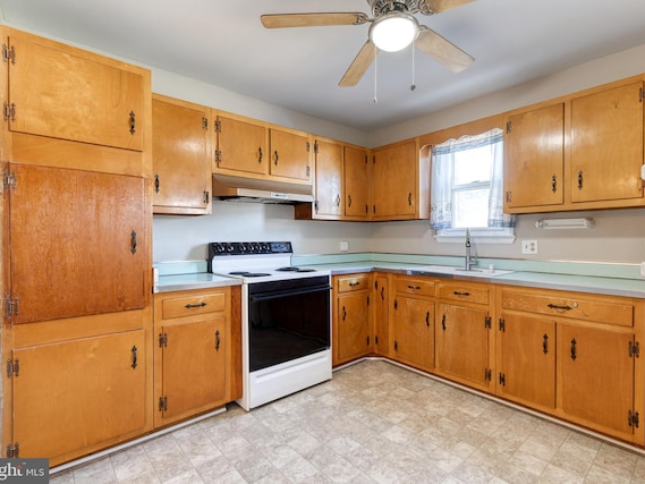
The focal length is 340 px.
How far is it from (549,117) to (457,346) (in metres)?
1.89

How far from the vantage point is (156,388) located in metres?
2.13

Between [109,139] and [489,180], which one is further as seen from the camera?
[489,180]

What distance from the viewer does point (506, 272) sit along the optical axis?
275cm

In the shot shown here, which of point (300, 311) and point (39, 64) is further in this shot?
point (300, 311)

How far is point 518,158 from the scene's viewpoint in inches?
103

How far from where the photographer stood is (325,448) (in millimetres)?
1995

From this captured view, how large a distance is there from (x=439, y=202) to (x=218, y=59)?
2394mm

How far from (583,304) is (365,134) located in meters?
3.08

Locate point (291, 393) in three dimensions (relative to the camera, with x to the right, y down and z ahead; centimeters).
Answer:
(-24, 121, 269)

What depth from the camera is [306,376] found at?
2.77m

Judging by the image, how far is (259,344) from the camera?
249cm

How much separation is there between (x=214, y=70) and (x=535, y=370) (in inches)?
129

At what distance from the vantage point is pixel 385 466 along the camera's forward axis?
71.6 inches

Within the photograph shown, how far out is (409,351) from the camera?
3094 millimetres

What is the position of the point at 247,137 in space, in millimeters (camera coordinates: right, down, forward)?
(-630, -885, 2868)

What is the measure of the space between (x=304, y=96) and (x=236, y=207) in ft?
4.06

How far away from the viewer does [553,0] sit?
1826 millimetres

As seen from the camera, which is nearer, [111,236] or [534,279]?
[111,236]

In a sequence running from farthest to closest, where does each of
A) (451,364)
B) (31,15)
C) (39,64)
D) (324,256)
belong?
(324,256) → (451,364) → (31,15) → (39,64)

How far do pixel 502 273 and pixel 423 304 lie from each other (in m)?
0.70

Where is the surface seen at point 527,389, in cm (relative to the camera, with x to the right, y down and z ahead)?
(143, 103, 230)

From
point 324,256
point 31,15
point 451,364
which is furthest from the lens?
point 324,256
